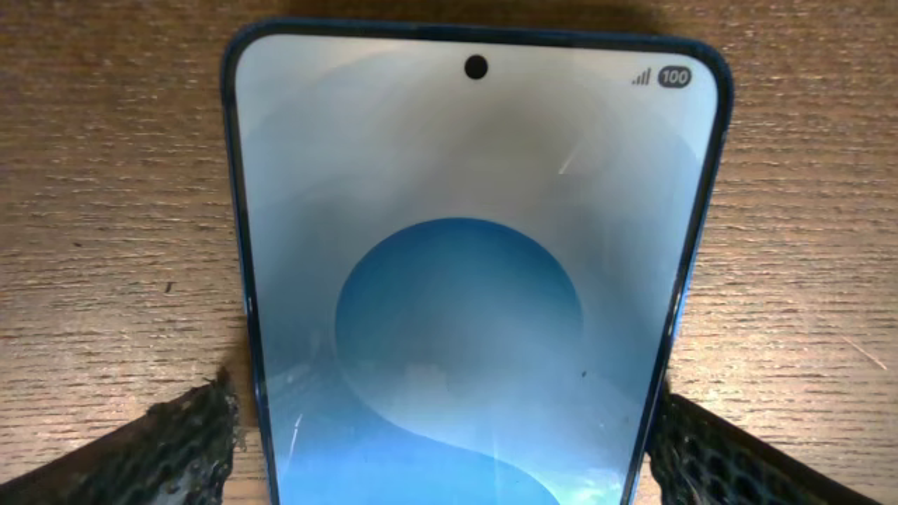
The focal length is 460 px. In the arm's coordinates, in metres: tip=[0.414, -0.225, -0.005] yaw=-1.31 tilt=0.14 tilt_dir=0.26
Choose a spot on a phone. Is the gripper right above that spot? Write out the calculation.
Phone: pixel (421, 309)
Spot straight below the gripper: (444, 414)
Error right in the picture ≈ -0.004 m
Error up in the picture ≈ 0.027 m
Picture right, in the arm's axes = (cos(yaw), sin(yaw)) = (cos(-1.31), sin(-1.31)) = (0.258, -0.966)
Picture up, in the arm's axes = (-sin(yaw), cos(yaw)) = (0.966, 0.258)
Move = error right × picture right + error up × picture up = -0.004 × (0.258, -0.966) + 0.027 × (0.966, 0.258) = (0.025, 0.011) m
Target = tip + move = (0.414, -0.225) + (0.025, 0.011) = (0.439, -0.214) m
Distance to move = √(0.025² + 0.011²) = 0.027 m
Lined up (within 0.02 m)? 0.027 ≥ 0.02, so no
